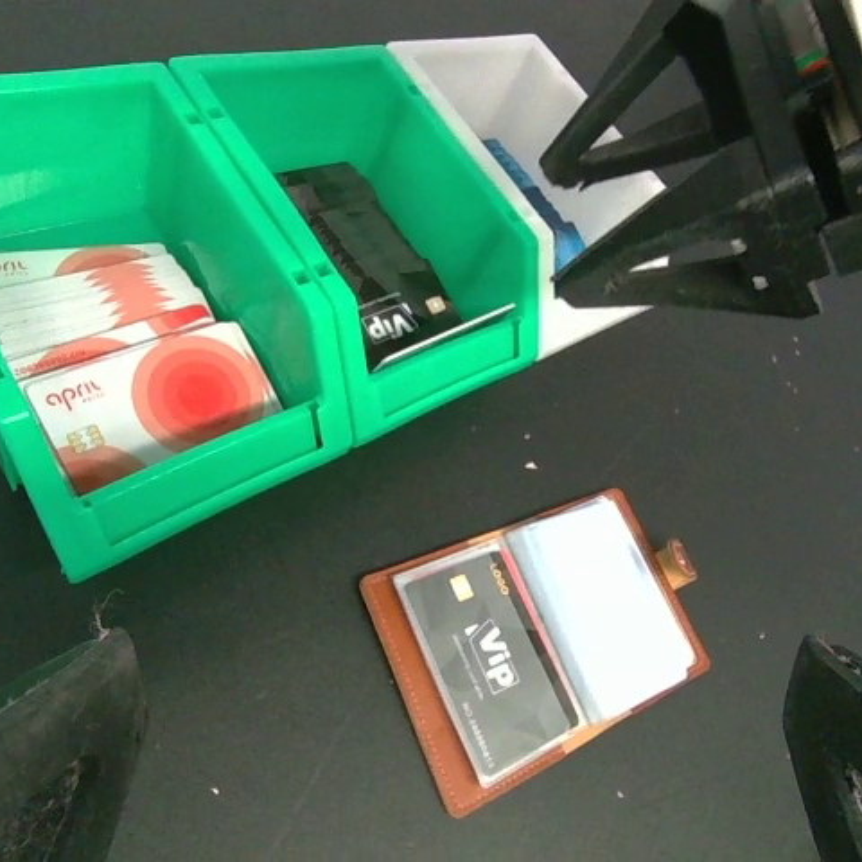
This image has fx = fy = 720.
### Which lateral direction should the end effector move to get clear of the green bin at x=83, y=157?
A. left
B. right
B

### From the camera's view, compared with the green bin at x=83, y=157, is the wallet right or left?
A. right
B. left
A

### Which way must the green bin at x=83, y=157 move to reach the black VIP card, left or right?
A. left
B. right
B

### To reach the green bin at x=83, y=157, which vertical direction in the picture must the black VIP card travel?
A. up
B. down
A

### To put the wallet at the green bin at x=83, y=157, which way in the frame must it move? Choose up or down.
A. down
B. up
B

